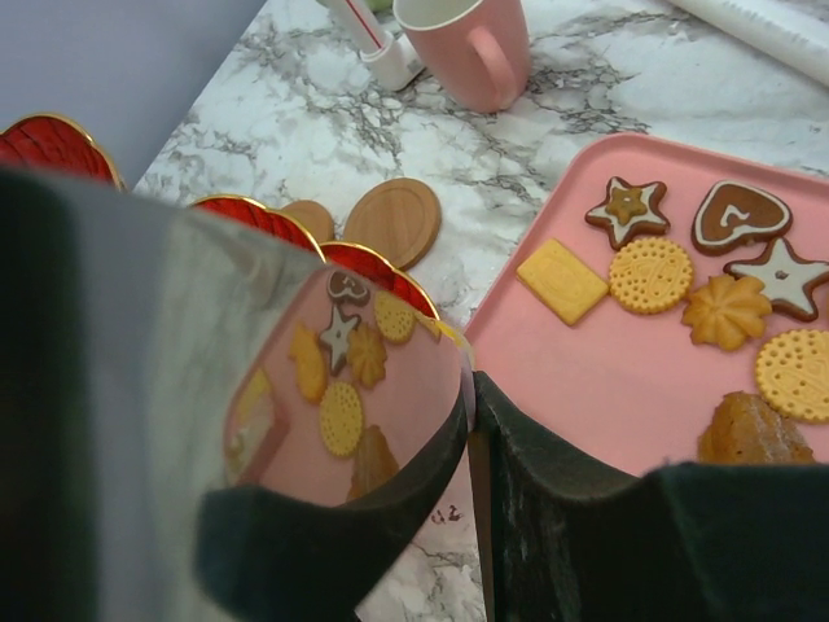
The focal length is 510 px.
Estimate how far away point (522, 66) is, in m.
0.38
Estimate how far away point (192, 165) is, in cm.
60.4
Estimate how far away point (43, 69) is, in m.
0.57
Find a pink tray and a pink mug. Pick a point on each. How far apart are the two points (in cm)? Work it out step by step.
Pink tray: at (619, 382), depth ~ 30.1 cm
Pink mug: at (473, 42), depth ~ 33.0 cm
Offset in the image plane ~ 23.4 cm
Depth offset = 33.0 - 30.1 = 2.9 cm
Total distance = sqrt(offset in the image plane**2 + depth offset**2) = sqrt(23.4**2 + 2.9**2) = 23.6 cm
